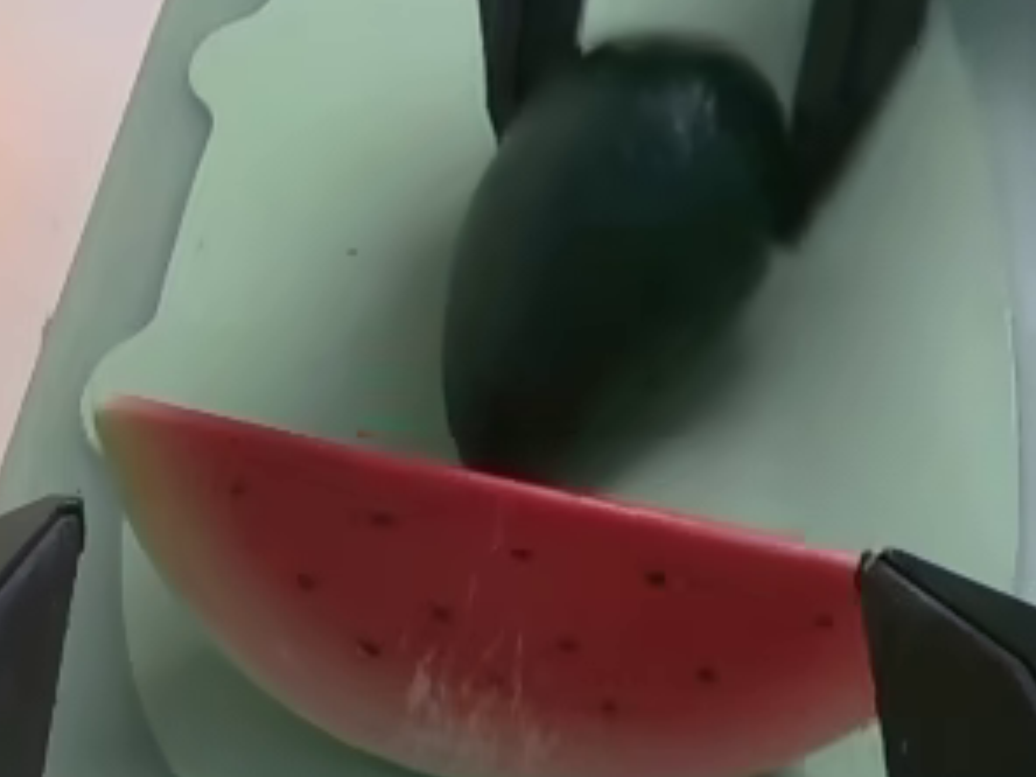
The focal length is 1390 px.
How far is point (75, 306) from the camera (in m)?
0.301
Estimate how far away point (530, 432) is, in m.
0.258
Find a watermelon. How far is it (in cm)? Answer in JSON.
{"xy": [484, 631], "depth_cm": 20.2}
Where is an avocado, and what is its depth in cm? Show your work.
Pixel: (631, 204)
Opposite edges: (481, 181), (722, 337)
Size in the image = sqrt((722 - 481)^2 + (337 - 181)^2) = 287 px
Physical size: about 5.4 cm
Distance from the camera = focal length * physical size / size in the image = 1390 * 5.4 / 287 = 26.2 cm
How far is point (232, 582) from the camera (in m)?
0.206
